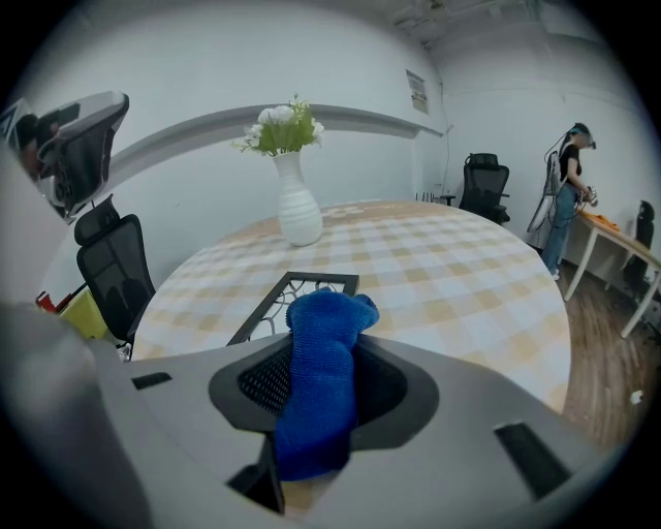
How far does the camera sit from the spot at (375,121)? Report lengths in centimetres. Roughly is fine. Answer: 129 cm
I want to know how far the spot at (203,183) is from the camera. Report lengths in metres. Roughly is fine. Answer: 0.86 m
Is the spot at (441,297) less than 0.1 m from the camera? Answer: No
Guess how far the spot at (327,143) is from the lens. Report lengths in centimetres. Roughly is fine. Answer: 118 cm
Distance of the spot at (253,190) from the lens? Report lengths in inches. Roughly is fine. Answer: 42 in
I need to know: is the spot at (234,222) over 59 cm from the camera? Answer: Yes
